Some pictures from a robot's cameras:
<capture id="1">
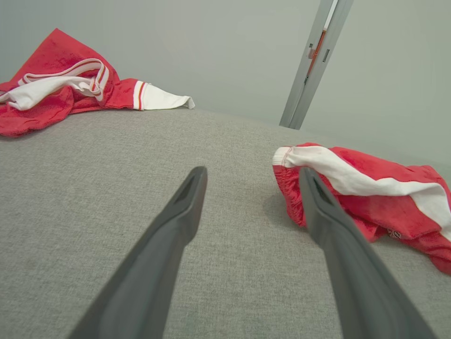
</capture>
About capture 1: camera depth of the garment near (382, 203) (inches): 8
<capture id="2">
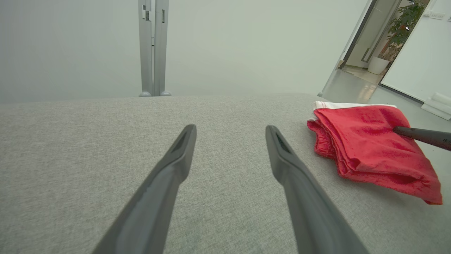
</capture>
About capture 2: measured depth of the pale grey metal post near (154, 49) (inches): 21
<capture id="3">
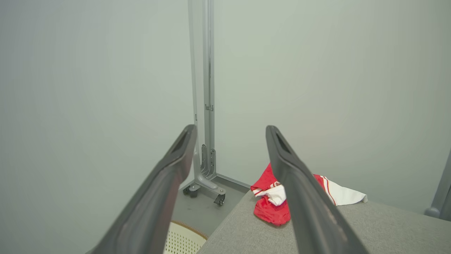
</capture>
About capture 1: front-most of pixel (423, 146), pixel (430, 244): pixel (430, 244)
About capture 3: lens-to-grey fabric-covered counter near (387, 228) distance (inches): 13
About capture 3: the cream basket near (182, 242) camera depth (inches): 24
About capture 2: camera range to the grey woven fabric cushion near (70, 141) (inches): 7
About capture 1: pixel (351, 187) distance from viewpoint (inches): 7
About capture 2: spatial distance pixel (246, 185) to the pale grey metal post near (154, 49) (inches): 21
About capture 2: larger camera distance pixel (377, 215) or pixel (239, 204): pixel (377, 215)
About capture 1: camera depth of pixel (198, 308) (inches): 7
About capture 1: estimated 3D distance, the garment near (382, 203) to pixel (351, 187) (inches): 2
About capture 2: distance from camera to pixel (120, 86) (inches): 22
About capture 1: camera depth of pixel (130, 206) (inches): 9
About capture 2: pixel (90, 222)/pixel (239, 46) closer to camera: pixel (90, 222)
